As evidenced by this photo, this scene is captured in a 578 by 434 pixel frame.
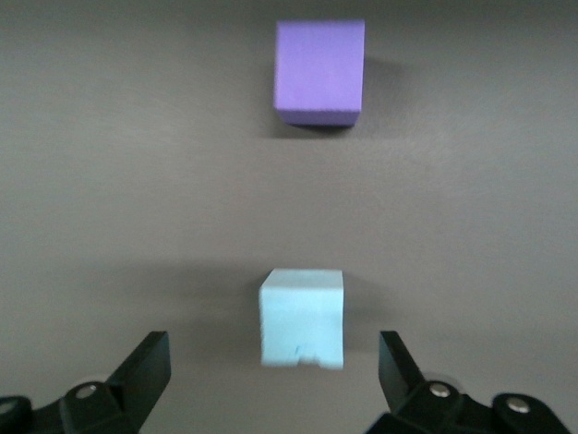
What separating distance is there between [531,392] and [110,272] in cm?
38.8

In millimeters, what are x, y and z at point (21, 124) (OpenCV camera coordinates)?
(-252, -88, 334)

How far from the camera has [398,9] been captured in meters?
0.292

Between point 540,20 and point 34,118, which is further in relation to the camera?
point 34,118

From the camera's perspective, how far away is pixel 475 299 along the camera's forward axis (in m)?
0.300

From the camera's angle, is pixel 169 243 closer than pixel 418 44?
No

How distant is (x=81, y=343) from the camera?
1.125 feet

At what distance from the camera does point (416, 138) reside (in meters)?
0.297

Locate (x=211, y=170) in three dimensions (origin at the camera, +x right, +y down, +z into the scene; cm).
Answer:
(-6.8, -4.1, 31.8)

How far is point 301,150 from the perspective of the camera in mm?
308

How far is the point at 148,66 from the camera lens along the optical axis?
0.318 metres

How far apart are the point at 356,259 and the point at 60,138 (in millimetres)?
294

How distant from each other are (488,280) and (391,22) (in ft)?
0.756

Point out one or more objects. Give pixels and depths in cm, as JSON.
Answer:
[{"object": "purple block", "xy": [319, 72], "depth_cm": 24.9}, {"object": "blue block", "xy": [303, 318], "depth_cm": 24.7}]

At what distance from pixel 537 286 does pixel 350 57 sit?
0.241 metres

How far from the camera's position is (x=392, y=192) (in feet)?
0.992

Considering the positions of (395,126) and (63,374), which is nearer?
(395,126)

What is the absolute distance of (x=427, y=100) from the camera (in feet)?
0.966
